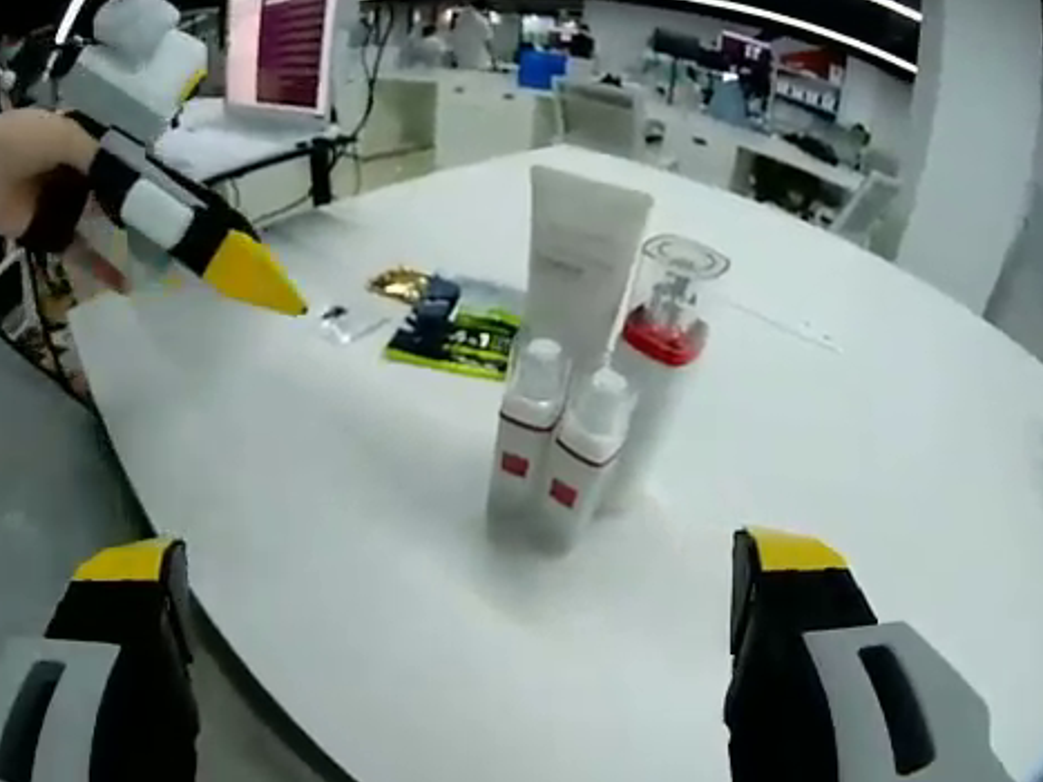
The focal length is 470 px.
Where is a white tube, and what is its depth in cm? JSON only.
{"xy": [588, 222], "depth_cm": 21.2}
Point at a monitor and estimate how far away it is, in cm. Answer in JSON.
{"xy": [280, 32], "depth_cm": 55.3}
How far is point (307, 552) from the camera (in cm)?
24.2
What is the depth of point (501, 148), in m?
2.669
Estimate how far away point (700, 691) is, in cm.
17.0
